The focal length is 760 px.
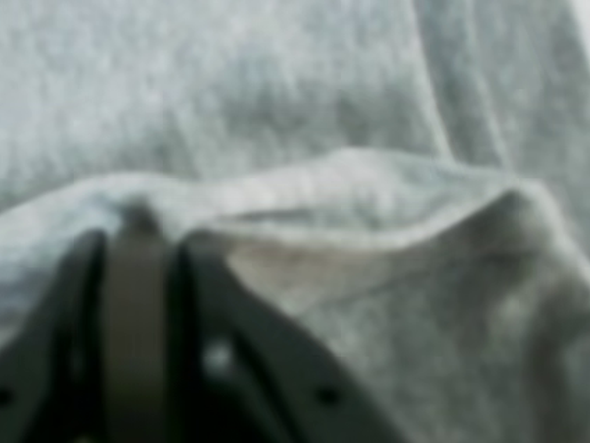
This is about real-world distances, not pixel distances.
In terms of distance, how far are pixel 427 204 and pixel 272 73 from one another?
0.183 ft

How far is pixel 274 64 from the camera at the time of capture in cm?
18.8

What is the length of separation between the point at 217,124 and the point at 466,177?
61 millimetres

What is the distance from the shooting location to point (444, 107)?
0.182 m

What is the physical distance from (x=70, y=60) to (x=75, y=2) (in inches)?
0.60

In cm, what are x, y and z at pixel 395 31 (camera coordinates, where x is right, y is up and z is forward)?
(2.1, 4.2, 18.7)

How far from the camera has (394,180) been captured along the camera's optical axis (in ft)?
0.509

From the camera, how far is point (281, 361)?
0.089 m

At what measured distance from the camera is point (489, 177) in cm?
16.1

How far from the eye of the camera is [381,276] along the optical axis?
15.5 cm

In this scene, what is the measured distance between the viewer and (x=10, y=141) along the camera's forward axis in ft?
0.632

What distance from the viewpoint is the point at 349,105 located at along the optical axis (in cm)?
18.4

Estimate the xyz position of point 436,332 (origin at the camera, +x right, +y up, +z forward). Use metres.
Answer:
(0.027, -0.022, 0.155)

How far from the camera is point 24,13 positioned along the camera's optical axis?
0.653 feet

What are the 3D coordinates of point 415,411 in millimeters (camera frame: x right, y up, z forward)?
(23, -38, 153)

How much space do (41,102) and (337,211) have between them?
3.49 inches

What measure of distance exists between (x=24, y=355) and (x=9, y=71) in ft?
0.427
